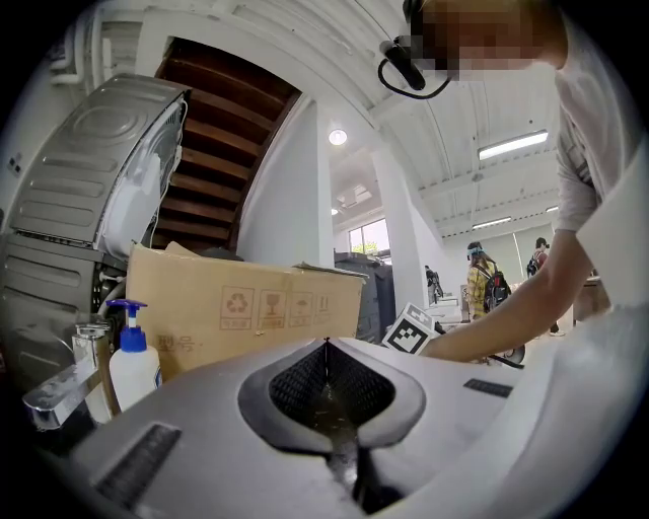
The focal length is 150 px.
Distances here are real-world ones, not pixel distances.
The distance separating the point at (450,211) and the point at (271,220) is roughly 433.2 cm.
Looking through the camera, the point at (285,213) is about 101.0 cm away.
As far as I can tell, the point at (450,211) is 323.2 cm from the camera.
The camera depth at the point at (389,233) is 135.7 cm.
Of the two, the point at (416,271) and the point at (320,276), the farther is the point at (416,271).
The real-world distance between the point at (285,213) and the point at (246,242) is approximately 92.9 cm.
